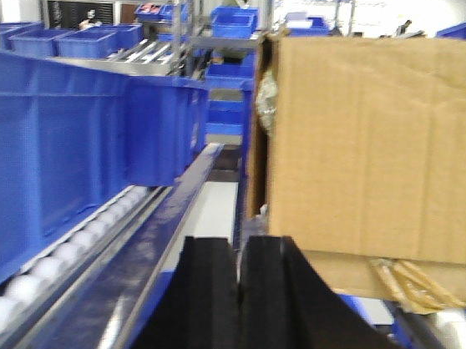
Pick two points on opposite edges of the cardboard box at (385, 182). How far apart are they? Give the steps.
Physical size ≈ 19.5 cm
Opposite edges: (385, 298), (387, 39)
Apparent size = √((387 - 385)² + (298 - 39)²) = 259 px
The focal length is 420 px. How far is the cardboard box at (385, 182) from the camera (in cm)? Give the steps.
Distance = focal length · physical size / apparent size = 420 · 19.5 / 259 = 31.6 cm
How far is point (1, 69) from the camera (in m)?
0.292
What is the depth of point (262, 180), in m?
0.350
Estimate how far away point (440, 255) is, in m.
0.306
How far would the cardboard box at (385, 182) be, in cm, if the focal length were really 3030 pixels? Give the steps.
Distance = focal length · physical size / apparent size = 3030 · 19.5 / 259 = 228.1 cm
